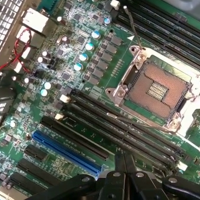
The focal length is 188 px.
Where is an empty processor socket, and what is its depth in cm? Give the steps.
Pixel: (160, 91)
Edges: (134, 78), (179, 103)
Span in the image = √((179 - 134)² + (103 - 78)²) = 51 px
Physical span ≈ 5.8 cm
Distance from the camera = focal length × physical span / span in the image = 188 × 5.8 / 51 = 21.4 cm
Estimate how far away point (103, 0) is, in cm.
21.5
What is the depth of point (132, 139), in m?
0.22
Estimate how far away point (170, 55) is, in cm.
21.3
